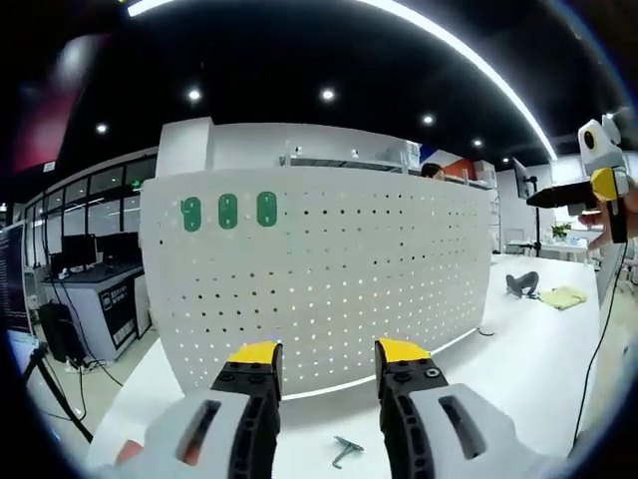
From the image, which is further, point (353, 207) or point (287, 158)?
point (287, 158)

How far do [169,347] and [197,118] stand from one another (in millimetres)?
2855

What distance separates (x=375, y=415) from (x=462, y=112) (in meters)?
3.980

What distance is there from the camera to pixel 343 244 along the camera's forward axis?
0.974 feet

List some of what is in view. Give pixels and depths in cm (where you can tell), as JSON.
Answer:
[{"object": "white pegboard mounting plate", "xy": [329, 269], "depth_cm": 29.4}, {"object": "loose green hook assembly", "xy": [345, 450]}]

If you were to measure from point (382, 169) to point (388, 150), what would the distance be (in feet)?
1.973

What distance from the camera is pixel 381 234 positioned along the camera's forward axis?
0.314 metres

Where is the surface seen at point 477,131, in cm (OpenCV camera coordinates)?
(292.9, -216.8, 282.3)

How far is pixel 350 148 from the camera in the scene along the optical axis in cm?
293.5

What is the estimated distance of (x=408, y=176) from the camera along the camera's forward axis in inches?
12.77

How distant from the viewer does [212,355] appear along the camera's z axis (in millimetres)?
251

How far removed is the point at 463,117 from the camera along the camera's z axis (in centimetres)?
256.0

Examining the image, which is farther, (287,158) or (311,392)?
(287,158)

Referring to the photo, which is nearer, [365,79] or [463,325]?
[463,325]

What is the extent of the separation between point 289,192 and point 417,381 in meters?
0.254

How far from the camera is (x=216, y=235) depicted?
0.246 metres

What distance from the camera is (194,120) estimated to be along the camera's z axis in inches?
77.69

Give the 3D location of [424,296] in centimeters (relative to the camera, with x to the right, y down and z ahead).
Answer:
(18.5, 9.8, 35.2)
